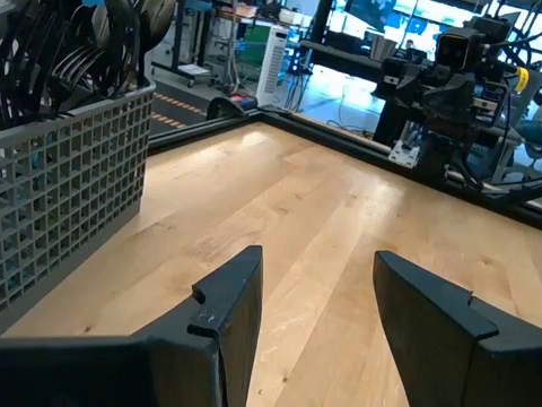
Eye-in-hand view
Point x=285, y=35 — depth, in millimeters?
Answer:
It's about 3213 mm away.
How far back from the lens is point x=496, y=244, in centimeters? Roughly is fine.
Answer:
The depth is 53 cm.
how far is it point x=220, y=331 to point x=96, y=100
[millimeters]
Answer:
approx 278 mm
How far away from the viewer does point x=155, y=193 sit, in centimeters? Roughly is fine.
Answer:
About 43 cm.
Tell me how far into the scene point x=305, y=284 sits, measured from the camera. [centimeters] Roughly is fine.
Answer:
Its depth is about 35 cm.
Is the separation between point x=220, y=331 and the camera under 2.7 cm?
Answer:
no
